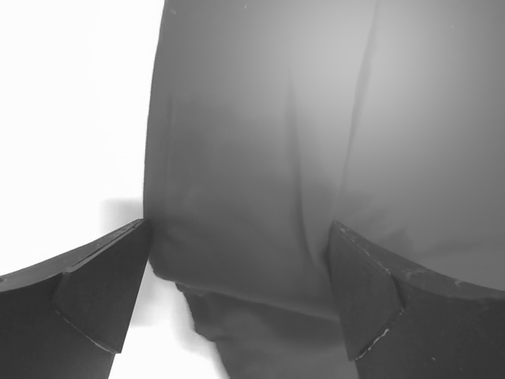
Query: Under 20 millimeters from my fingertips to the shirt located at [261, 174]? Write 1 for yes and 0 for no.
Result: 0
